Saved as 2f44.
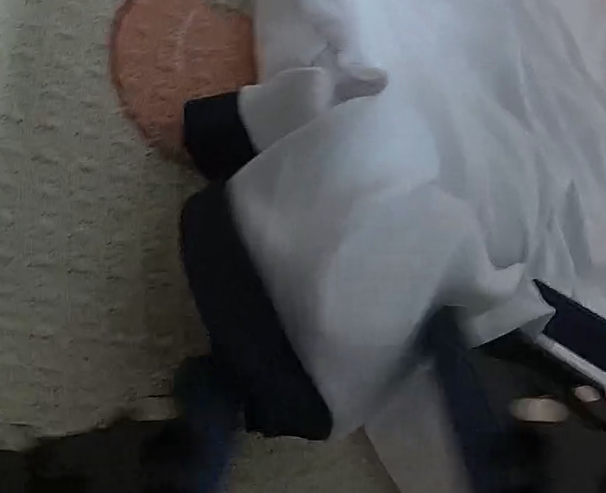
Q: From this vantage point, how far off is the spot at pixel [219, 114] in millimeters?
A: 112 millimetres
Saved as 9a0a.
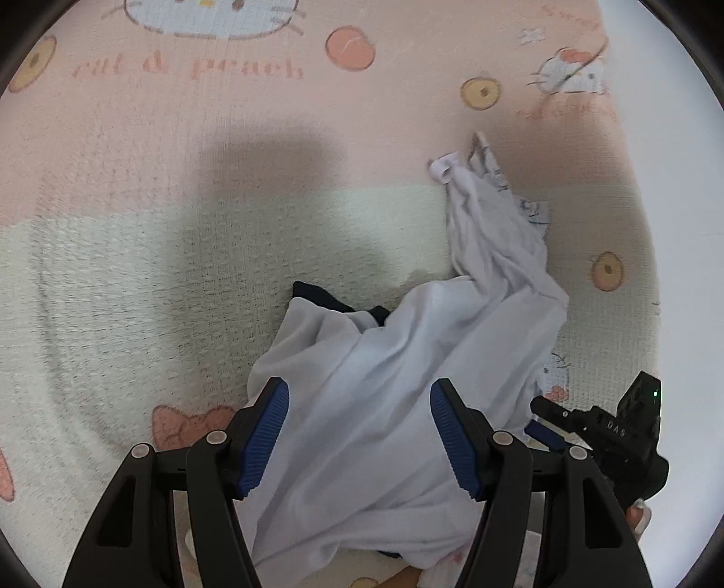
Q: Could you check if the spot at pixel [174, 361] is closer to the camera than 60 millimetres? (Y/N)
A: N
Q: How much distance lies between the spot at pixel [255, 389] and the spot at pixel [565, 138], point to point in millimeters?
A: 528 millimetres
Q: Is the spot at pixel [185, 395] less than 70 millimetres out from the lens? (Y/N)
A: N
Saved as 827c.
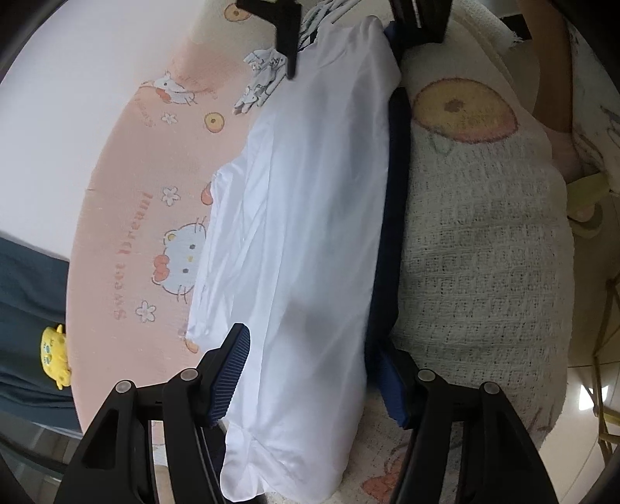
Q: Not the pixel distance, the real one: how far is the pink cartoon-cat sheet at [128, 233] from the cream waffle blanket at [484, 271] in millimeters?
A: 682 millimetres
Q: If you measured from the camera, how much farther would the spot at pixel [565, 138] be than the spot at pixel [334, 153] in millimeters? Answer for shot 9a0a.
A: 111 millimetres
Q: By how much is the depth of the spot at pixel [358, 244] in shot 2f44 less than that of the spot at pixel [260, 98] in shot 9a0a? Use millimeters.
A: 53 millimetres
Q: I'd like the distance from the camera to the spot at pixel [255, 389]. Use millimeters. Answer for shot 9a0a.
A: 136 millimetres
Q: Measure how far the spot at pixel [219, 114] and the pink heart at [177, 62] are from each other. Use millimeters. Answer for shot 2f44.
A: 20 millimetres
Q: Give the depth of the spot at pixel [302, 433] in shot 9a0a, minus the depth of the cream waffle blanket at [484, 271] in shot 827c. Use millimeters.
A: 73 millimetres
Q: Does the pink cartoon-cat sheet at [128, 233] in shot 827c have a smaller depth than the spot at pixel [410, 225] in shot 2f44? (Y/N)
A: N
